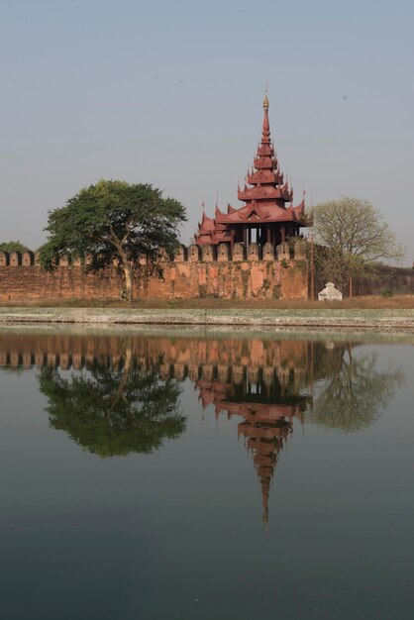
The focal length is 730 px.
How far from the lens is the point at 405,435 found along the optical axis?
9.73 metres

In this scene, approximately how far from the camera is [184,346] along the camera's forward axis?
917 inches

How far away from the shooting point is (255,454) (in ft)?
28.4

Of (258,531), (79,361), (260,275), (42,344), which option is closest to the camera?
(258,531)

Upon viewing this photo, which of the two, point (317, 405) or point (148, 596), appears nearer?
point (148, 596)

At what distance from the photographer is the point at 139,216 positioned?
142ft

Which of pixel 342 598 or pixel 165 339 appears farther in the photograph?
pixel 165 339

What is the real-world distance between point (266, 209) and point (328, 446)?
4019 centimetres

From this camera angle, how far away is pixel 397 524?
6137 mm

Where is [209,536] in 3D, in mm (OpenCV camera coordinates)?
(20, 1831, 5875)

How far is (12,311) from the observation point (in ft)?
132

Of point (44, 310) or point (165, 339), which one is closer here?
point (165, 339)

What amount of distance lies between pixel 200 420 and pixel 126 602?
6123 millimetres

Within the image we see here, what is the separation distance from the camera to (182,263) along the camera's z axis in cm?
4791

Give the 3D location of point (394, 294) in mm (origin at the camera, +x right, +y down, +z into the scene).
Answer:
(13635, -1115, 52750)

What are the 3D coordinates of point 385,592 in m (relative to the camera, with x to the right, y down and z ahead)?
(1.20, 1.90, 4.89)

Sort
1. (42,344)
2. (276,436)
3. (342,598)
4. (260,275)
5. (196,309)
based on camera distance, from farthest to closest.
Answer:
1. (260,275)
2. (196,309)
3. (42,344)
4. (276,436)
5. (342,598)

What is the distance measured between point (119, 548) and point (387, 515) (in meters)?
2.38

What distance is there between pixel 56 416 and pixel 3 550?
5.52 meters

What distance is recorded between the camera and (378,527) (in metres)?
6.08

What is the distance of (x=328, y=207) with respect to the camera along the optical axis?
159 feet

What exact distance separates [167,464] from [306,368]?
29.9 ft

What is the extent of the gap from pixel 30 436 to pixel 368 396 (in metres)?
6.17
